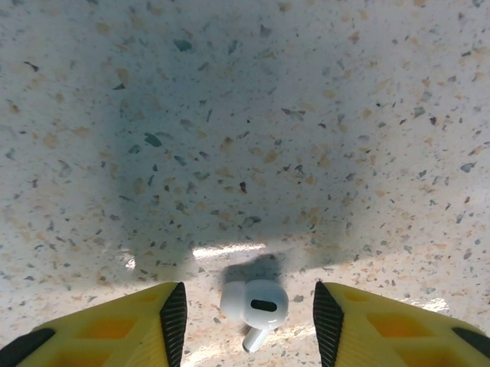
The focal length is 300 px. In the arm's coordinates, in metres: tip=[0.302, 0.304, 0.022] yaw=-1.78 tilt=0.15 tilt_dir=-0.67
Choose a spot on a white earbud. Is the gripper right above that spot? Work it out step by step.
White earbud: pixel (259, 302)
Spot straight below the gripper: (249, 287)
Error right in the image ~ 0.003 m
Error up in the image ~ -0.003 m
Image right, in the arm's axes = (cos(yaw), sin(yaw)) = (cos(-1.78), sin(-1.78)) = (-0.208, -0.978)
Image up, in the arm's axes = (-sin(yaw), cos(yaw)) = (0.978, -0.208)
Move = error right * image right + error up * image up = 0.003 * (-0.208, -0.978) + (-0.003) * (0.978, -0.208) = (-0.004, -0.002) m
Target = tip + move = (0.302, 0.304) + (-0.004, -0.002) = (0.298, 0.302) m
Distance to move = sqrt((-0.004)**2 + (-0.002)**2) = 0.004 m
Lined up (within 0.02 m)? 0.004 < 0.02, so yes
